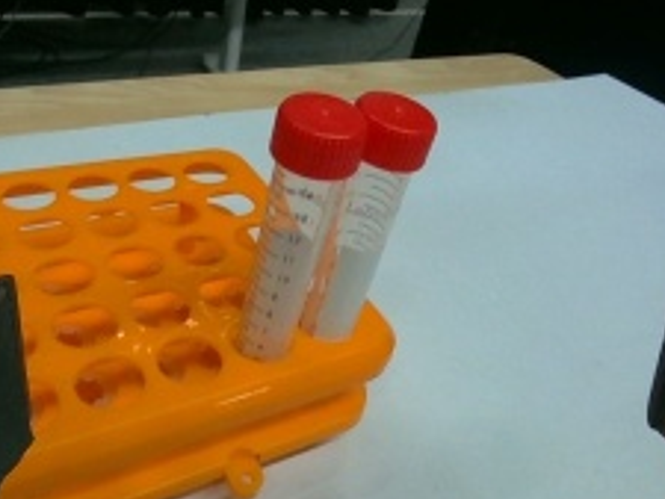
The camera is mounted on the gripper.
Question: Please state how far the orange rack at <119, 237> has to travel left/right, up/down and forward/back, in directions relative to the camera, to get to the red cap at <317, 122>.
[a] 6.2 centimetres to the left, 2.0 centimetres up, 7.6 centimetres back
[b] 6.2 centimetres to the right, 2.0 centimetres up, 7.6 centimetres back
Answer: b

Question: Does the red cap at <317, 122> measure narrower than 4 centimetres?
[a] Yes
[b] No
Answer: a

